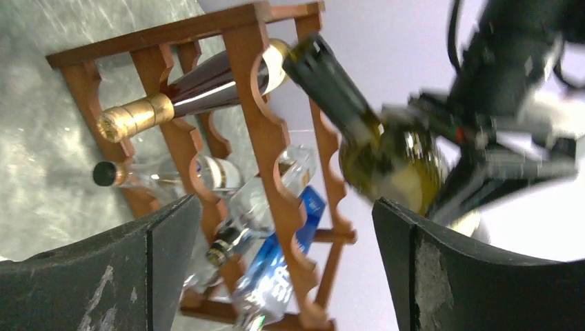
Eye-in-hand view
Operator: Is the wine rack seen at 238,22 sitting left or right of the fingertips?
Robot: My answer: left.
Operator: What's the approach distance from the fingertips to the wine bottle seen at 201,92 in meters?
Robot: That'd be 0.189m.
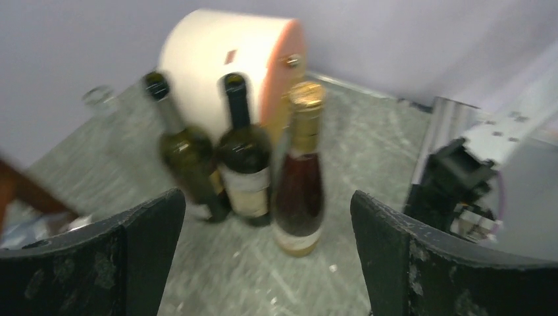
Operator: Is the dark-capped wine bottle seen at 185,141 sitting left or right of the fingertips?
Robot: My answer: left.
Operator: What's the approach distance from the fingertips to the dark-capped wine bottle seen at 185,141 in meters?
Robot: That'd be 0.154m.
